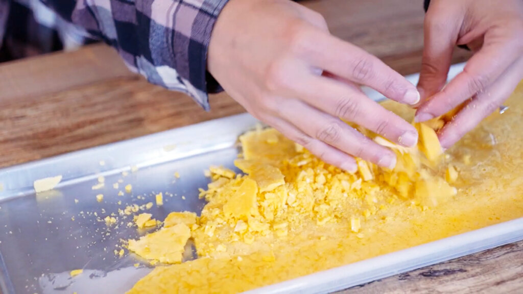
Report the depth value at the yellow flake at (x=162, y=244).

The distance from the camera to the yellow flake at (x=162, y=244) is 503 mm.

